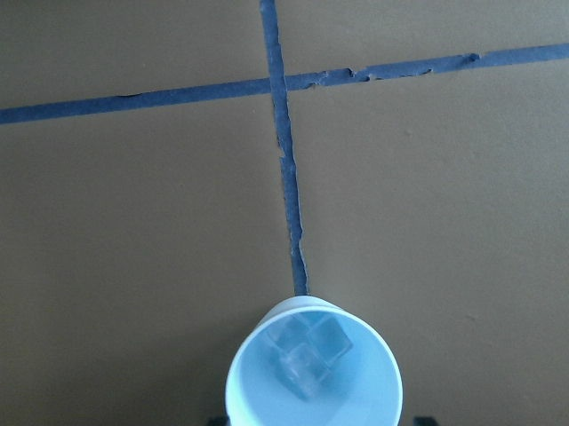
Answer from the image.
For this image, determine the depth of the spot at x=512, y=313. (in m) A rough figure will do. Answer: 0.26
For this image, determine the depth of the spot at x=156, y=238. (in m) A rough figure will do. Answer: 0.26
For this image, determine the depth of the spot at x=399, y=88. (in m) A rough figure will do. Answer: 0.26
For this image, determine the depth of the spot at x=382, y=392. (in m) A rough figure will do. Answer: 0.20
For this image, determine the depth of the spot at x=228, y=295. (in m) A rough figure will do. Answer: 0.26
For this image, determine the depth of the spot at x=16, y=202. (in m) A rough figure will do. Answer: 0.26
